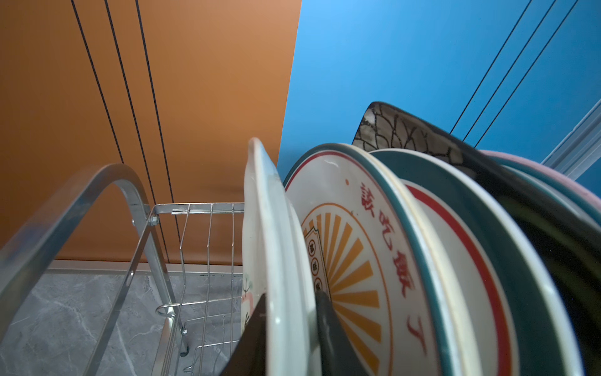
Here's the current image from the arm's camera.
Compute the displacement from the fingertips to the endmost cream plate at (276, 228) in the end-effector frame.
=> left: 0.6 centimetres / up: 3.3 centimetres / forward: 0.8 centimetres
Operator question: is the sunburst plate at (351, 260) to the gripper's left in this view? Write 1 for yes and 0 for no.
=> 0
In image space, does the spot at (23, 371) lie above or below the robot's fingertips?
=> below
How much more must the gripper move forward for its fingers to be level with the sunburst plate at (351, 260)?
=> 2.4 centimetres
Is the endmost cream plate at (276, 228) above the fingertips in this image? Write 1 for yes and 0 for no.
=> 1
